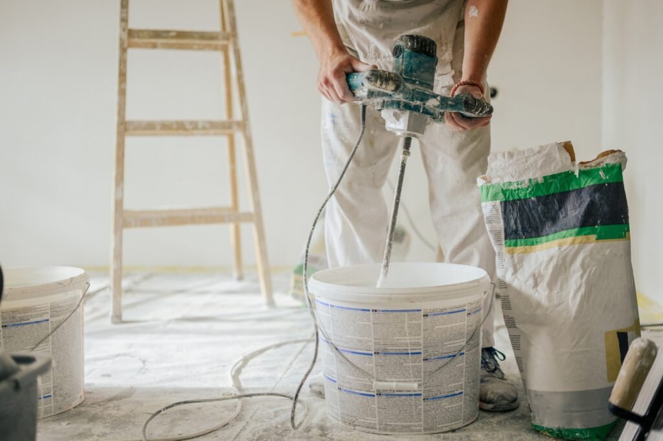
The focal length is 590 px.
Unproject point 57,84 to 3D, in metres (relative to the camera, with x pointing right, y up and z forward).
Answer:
(-1.38, 0.68, 2.96)

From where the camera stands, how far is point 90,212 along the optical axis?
3.00 meters

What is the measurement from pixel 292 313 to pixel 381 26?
3.63ft

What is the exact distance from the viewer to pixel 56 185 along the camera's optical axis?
3.00 metres

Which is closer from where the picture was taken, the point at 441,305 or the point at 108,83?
the point at 441,305

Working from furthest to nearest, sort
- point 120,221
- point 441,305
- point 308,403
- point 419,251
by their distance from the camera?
point 419,251
point 120,221
point 308,403
point 441,305

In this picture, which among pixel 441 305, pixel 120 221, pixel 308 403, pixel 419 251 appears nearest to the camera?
pixel 441 305

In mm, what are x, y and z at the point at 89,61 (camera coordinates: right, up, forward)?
(-1215, 798, 2945)

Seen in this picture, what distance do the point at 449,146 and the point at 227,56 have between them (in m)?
1.43

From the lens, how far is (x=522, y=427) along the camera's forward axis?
1.04 meters

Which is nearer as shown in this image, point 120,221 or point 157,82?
point 120,221

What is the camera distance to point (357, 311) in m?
0.97

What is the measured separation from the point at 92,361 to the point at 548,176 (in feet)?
3.97

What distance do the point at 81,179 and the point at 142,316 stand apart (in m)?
1.25

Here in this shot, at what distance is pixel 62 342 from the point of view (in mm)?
1130

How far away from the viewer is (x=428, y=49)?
0.98 m

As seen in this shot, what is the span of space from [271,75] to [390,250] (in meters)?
1.99

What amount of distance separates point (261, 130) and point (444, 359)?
6.92 feet

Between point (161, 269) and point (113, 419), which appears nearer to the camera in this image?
point (113, 419)

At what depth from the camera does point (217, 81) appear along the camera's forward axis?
9.53 feet

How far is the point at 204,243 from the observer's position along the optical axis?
2984 mm

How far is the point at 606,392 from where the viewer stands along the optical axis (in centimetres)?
95

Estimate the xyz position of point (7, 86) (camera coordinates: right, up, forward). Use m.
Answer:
(-1.64, 0.68, 2.97)
